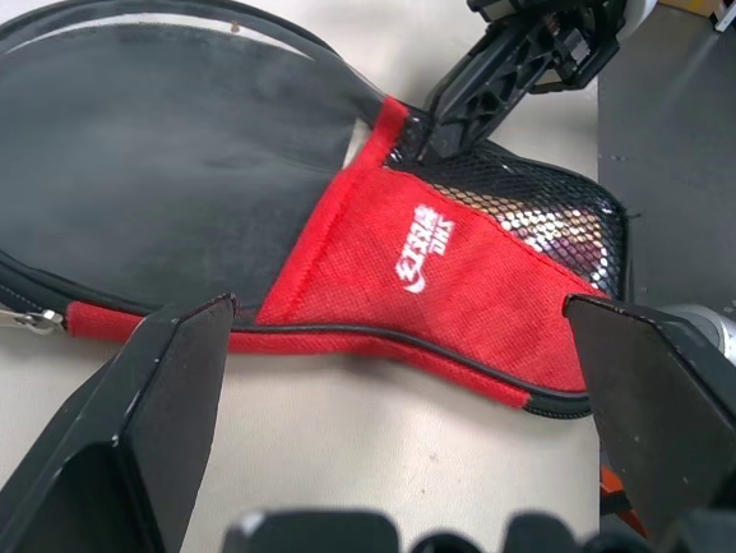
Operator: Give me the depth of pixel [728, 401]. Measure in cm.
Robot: 6.3 cm.
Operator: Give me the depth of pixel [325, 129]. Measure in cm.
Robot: 21.9 cm.
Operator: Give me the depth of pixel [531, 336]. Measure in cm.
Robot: 17.3 cm.
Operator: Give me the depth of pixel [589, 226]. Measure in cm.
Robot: 20.1 cm.
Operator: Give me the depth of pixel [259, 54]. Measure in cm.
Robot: 22.8 cm.
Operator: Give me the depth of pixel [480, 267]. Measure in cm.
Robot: 17.9 cm.
